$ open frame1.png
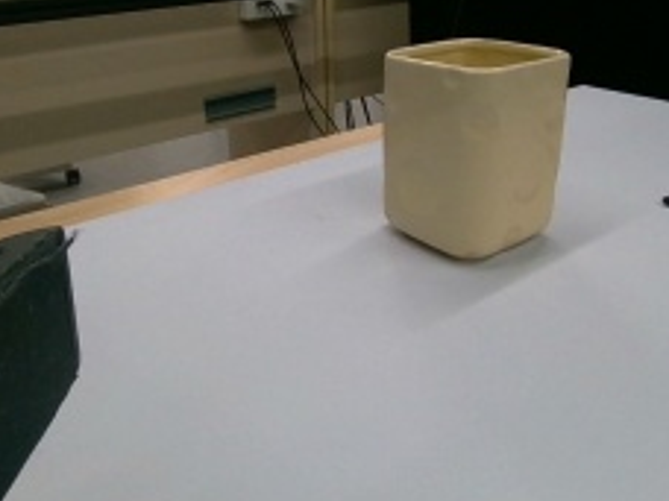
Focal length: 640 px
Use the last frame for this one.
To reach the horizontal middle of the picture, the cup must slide left.
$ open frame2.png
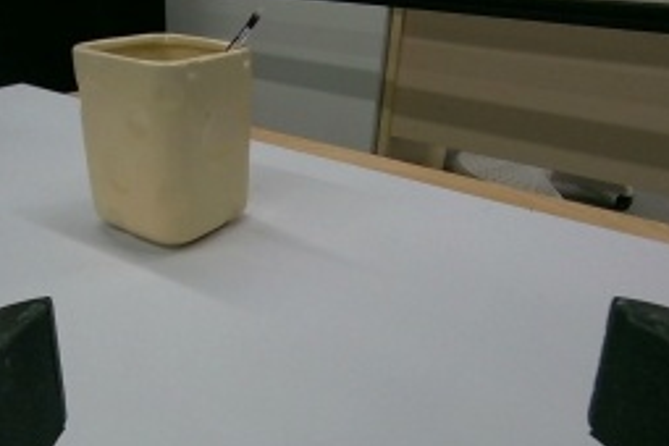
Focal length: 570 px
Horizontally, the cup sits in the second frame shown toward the left.
